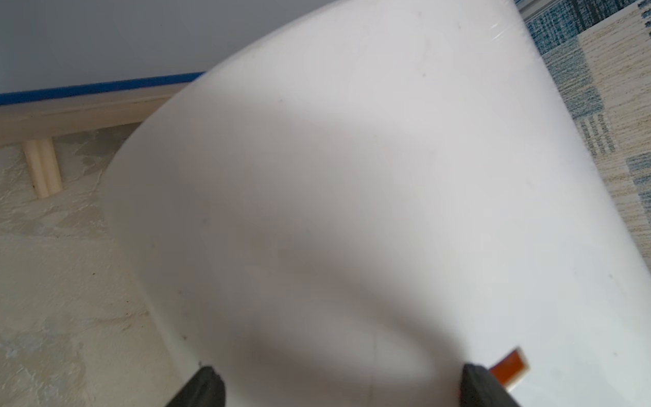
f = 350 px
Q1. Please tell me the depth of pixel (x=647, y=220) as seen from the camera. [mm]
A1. Close to 528 millimeters.

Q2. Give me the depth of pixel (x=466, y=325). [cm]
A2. 9.3 centimeters from the camera.

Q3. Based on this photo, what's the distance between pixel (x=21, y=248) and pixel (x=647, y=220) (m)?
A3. Around 0.773 meters, point to point.

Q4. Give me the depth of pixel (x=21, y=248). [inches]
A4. Somewhere near 9.1 inches.

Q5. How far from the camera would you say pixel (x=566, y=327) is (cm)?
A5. About 10.0 centimeters from the camera.

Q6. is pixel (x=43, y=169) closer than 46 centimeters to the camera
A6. Yes

